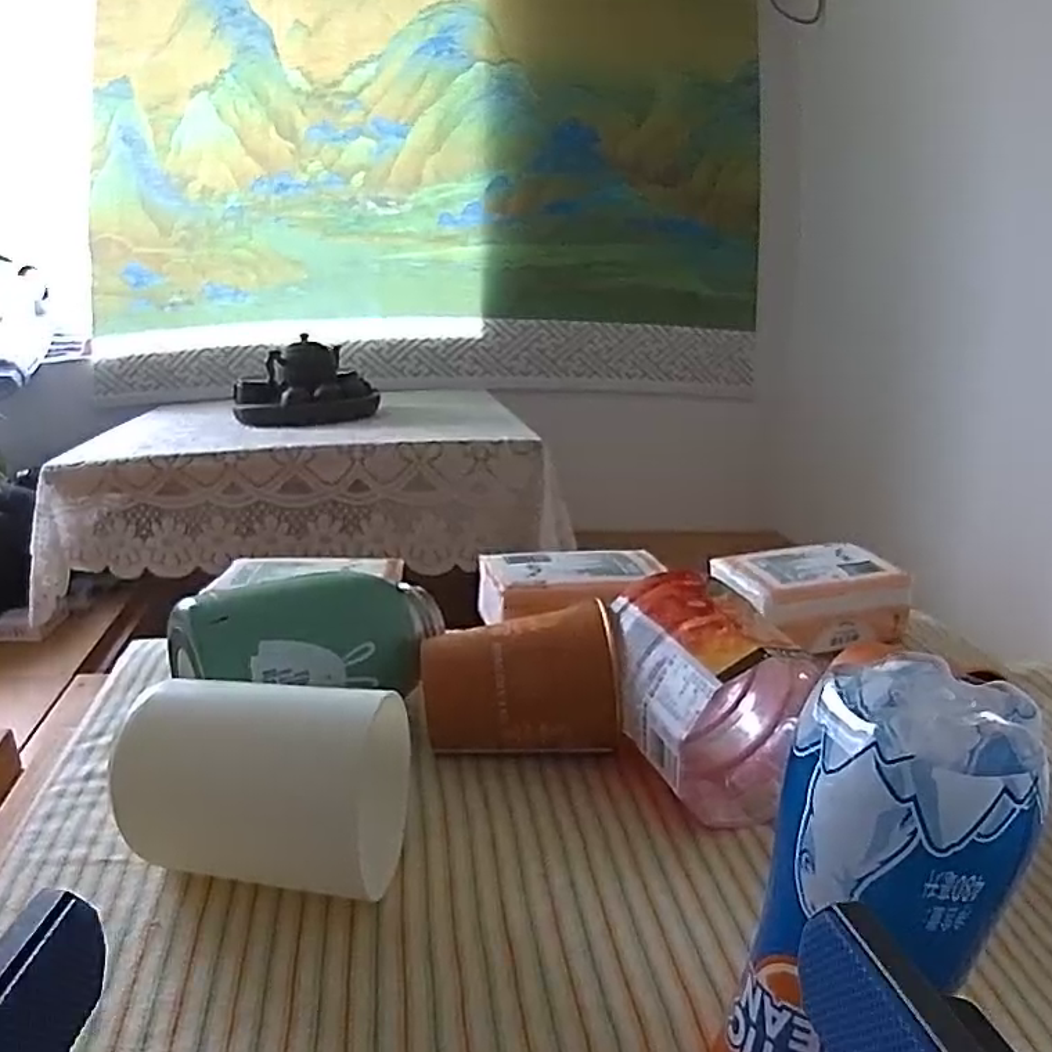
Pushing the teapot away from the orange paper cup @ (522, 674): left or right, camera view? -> Left.
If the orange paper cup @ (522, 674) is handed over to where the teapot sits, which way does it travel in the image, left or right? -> Left.
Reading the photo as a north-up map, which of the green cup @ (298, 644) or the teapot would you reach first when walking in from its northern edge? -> The teapot.
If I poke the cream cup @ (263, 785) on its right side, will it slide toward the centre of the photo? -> No.
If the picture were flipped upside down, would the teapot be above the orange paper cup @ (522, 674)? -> No.
